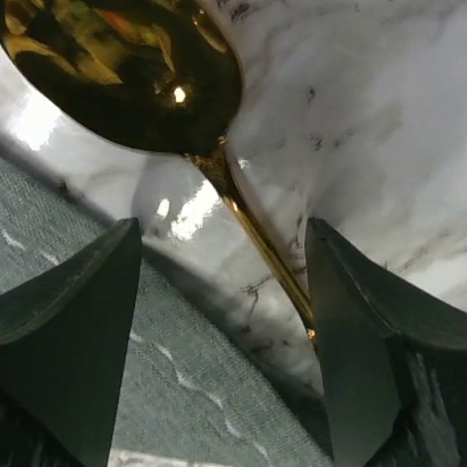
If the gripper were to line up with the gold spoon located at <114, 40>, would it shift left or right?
Left, judging by the image.
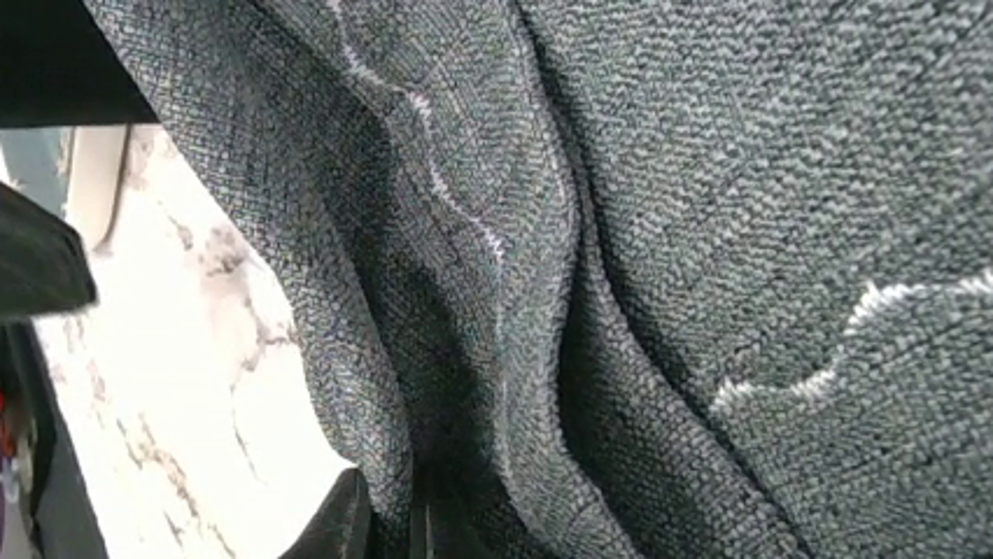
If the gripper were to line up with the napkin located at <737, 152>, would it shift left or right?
Right, judging by the image.
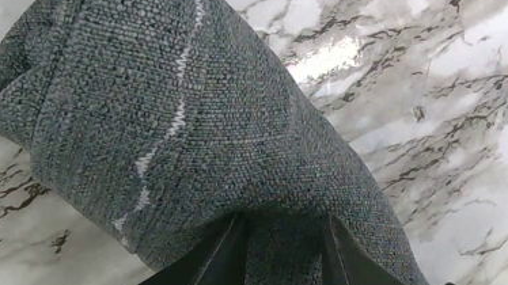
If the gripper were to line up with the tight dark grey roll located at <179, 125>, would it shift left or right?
Left, judging by the image.
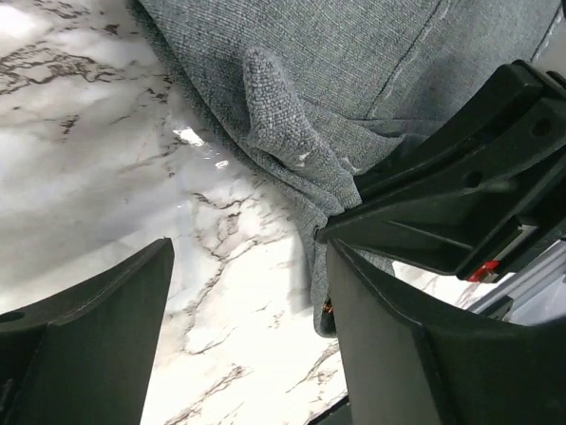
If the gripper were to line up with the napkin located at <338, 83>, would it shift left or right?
Right, judging by the image.
